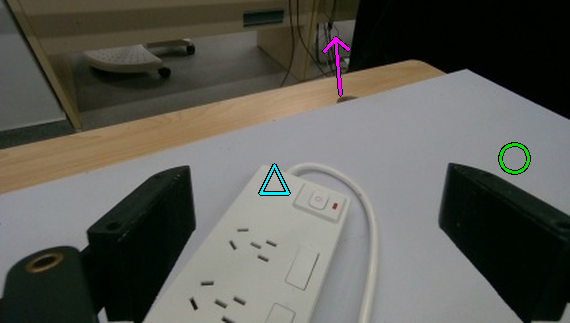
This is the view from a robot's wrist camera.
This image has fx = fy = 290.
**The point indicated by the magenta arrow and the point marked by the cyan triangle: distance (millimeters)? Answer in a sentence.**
I get 1836mm.

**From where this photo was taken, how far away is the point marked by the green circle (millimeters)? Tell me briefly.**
Close to 340mm.

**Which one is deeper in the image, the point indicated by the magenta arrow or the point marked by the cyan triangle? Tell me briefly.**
Farther: the point indicated by the magenta arrow

